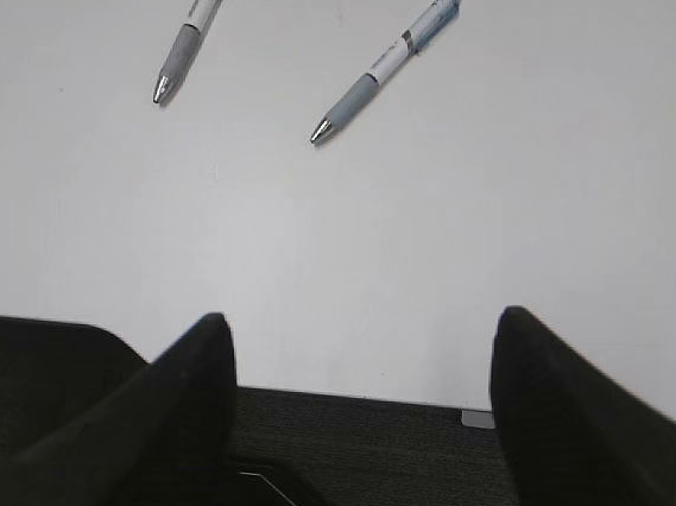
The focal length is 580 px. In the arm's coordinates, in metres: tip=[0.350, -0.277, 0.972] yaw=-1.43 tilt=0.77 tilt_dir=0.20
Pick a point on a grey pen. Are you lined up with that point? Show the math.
Grey pen: at (444, 8)
Going straight down, the gripper lands at: (381, 405)
Offset right in the image ≈ 0.046 m
Offset up in the image ≈ 0.236 m
Image right, in the arm's axes = (cos(yaw), sin(yaw)) = (cos(-1.43), sin(-1.43)) = (0.140, -0.990)
Image up, in the arm's axes = (-sin(yaw), cos(yaw)) = (0.990, 0.140)
Move = offset right × image right + offset up × image up = 0.046 × (0.140, -0.990) + 0.236 × (0.990, 0.140) = (0.240, -0.012) m
Target = tip + move = (0.350, -0.277) + (0.240, -0.012) = (0.590, -0.289) m
Distance to move = √(0.240² + (-0.012)²) = 0.240 m
Lined up (within 0.02 m)? 0.240 ≥ 0.02, so no
